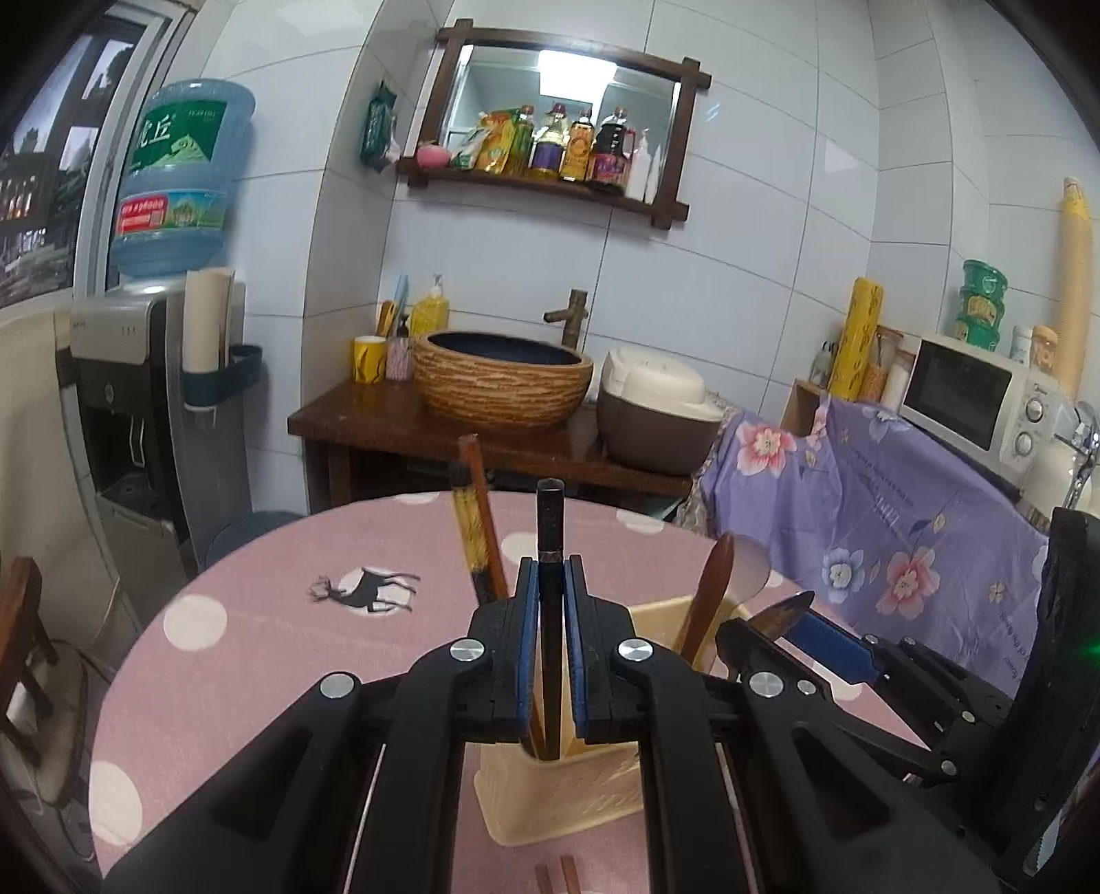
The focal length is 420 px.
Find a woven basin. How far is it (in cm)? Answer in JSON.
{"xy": [490, 379], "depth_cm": 71.4}
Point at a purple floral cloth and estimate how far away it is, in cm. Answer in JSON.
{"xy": [861, 510], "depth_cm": 80.2}
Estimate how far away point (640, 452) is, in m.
0.733
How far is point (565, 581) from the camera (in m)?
0.109
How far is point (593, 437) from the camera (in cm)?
86.4
